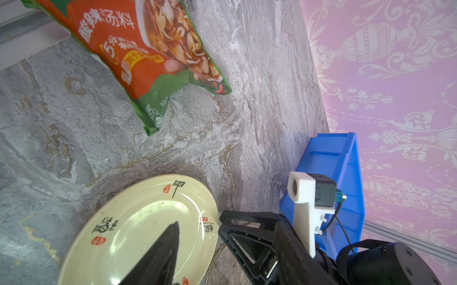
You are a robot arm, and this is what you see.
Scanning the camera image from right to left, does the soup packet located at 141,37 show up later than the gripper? yes
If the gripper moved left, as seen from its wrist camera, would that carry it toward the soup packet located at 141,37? yes
